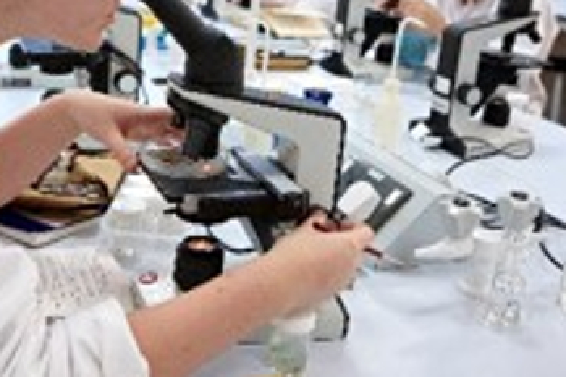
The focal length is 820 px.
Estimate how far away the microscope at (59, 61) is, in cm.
164.3
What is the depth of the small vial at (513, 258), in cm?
117.0
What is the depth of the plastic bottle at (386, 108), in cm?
169.9
